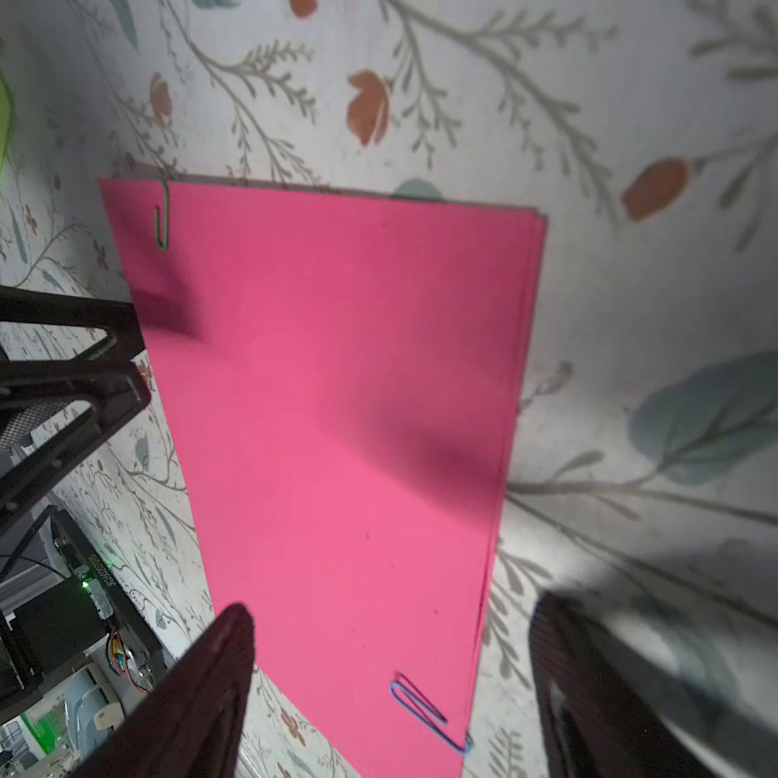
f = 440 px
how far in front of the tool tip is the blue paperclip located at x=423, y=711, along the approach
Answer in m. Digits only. 0.016
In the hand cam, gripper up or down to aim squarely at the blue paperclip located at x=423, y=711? down
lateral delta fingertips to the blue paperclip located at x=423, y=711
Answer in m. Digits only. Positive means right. 0.007
